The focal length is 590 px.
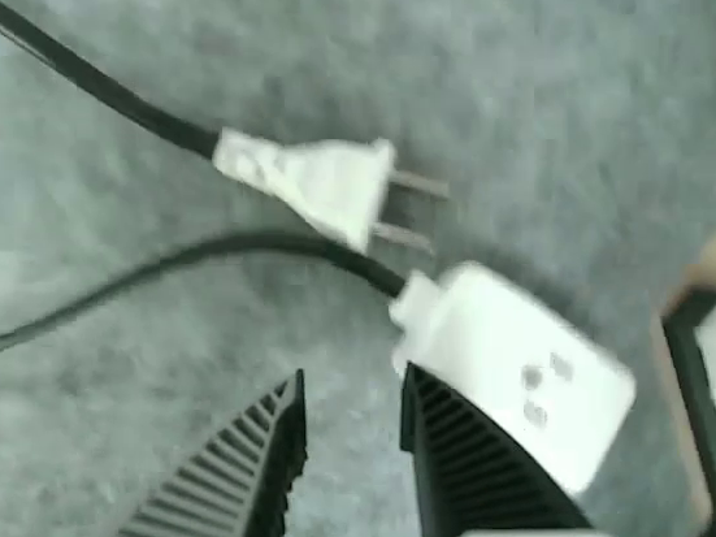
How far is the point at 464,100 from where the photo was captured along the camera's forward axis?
0.441ft

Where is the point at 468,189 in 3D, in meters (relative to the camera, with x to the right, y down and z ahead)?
(0.026, -0.019, 0.138)

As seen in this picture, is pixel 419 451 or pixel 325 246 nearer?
pixel 419 451

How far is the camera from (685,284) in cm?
14.3

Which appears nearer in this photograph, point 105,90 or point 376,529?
point 105,90

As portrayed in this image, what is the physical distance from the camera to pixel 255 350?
0.143 metres

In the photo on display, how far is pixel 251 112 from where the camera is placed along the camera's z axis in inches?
5.25

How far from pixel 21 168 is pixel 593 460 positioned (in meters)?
0.141

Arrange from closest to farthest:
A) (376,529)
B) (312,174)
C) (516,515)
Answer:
(516,515) → (312,174) → (376,529)

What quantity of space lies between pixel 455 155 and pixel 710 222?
0.064m

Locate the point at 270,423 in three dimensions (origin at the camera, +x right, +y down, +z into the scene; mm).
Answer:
(-15, 27, 103)

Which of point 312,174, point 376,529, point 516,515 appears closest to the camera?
point 516,515

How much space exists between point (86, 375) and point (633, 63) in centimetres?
14.7

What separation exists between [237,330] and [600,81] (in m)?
0.102

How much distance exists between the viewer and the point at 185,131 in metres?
0.133

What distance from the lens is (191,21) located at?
0.425ft

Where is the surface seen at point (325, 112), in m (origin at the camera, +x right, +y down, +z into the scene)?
(-0.007, -0.035, 0.134)

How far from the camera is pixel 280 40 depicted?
0.430 feet

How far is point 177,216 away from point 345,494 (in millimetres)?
81

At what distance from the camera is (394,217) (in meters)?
0.138

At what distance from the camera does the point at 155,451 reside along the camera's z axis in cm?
14.6

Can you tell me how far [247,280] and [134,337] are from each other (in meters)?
0.030
